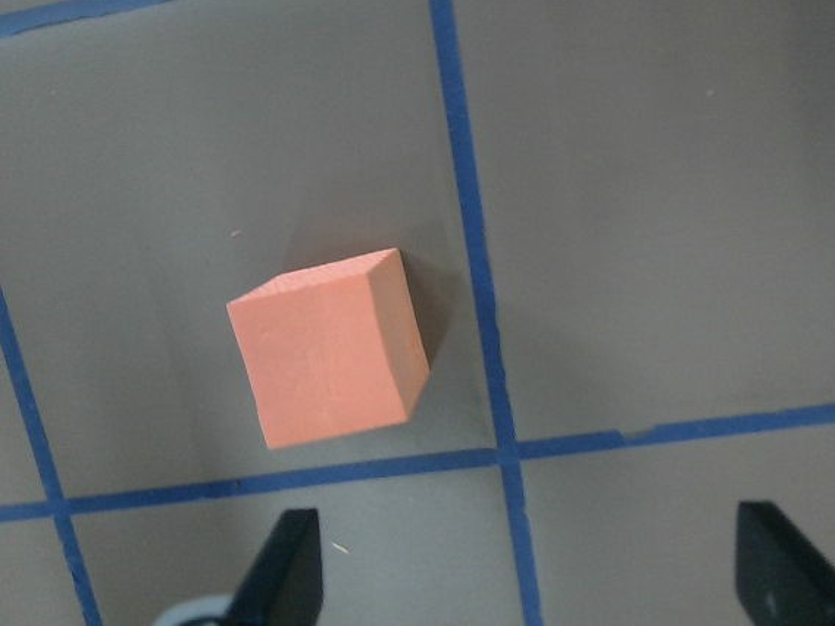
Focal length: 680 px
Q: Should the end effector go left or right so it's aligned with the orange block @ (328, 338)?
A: left
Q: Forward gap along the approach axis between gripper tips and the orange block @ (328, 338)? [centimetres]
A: 14.0
